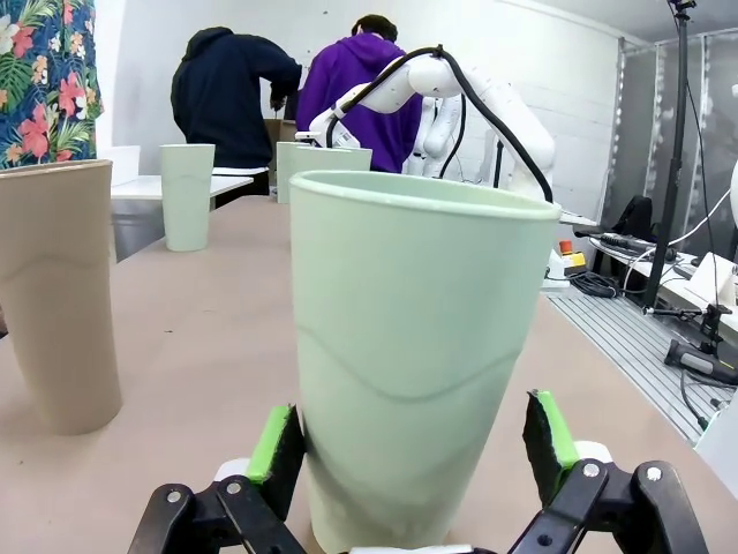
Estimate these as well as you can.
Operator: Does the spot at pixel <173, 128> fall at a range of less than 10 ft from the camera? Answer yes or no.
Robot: Yes.
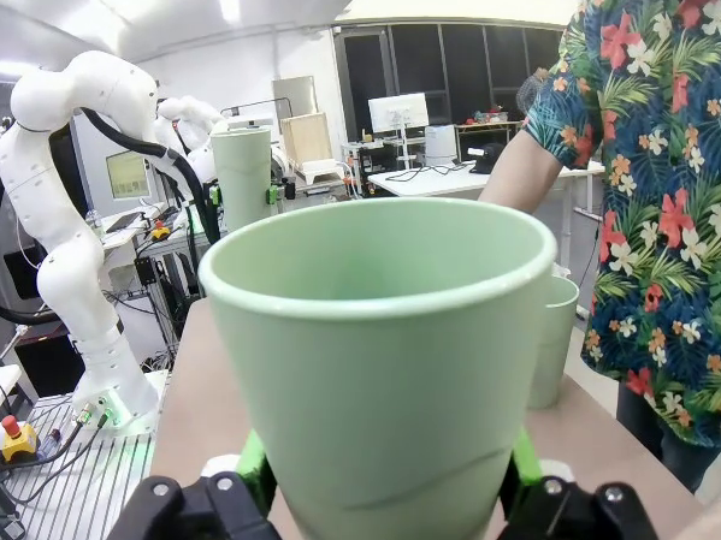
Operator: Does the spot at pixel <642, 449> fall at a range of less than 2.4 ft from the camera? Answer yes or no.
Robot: Yes.
